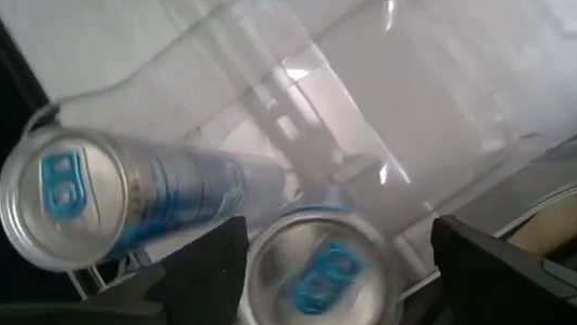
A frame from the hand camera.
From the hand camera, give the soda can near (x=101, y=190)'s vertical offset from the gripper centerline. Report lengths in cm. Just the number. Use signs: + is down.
-0.7
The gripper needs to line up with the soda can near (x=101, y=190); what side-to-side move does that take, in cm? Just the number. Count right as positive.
-8.2
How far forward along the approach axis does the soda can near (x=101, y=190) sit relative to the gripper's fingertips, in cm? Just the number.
1.4
